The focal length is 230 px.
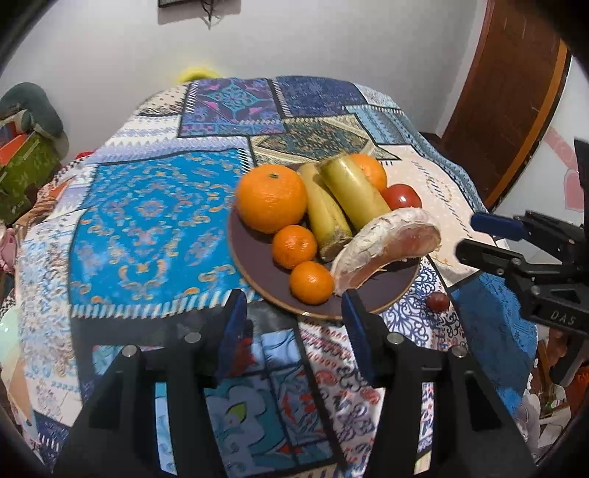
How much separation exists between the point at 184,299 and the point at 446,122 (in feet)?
7.912

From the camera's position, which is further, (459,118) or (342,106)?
(459,118)

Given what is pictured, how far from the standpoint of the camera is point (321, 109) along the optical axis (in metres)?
0.442

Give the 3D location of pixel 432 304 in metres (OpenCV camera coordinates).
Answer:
(0.134, 0.066, 0.186)

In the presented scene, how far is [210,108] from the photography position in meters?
0.369

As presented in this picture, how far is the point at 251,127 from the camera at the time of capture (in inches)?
15.11

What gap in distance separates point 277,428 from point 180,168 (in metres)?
0.329

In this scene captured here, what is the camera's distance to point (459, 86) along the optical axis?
1.280m

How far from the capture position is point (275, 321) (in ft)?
0.567

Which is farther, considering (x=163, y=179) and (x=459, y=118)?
(x=459, y=118)

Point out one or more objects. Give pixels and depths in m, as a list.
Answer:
- plate (250, 265): 0.188 m

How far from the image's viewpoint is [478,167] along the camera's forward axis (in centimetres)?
138.2

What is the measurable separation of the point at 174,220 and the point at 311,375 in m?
0.197

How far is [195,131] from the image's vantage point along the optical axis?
0.337 meters

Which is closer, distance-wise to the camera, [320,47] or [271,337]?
[271,337]

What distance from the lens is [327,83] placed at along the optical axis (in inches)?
18.95

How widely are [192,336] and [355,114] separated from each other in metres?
0.512

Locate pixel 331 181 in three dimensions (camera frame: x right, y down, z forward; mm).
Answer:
(33, -51, 201)
